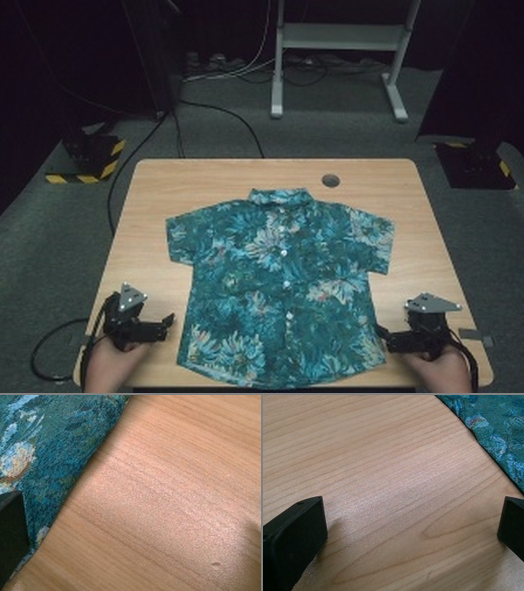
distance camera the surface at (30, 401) 4.8 inches
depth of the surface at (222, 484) 4.3 inches
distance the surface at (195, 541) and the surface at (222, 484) 1.1 inches
